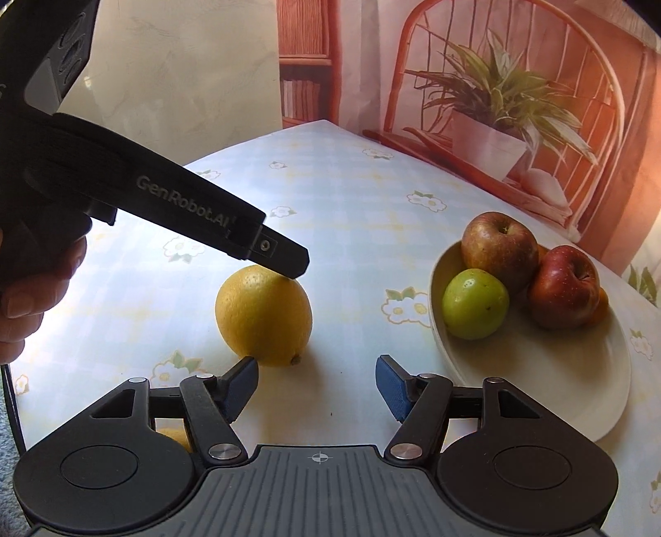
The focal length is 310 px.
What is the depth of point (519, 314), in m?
0.208
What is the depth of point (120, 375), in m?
0.179
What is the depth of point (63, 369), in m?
0.176
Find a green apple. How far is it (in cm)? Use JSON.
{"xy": [476, 299], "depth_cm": 17.3}
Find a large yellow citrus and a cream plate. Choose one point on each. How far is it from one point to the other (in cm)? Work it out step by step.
Large yellow citrus: at (262, 308), depth: about 13.8 cm
Cream plate: at (538, 364), depth: about 17.8 cm
Difference across the image: about 19.1 cm
Depth difference = 17.8 - 13.8 = 4.0 cm
Distance = sqrt(difference across the image^2 + depth difference^2) = sqrt(19.1^2 + 4.0^2) = 19.5 cm
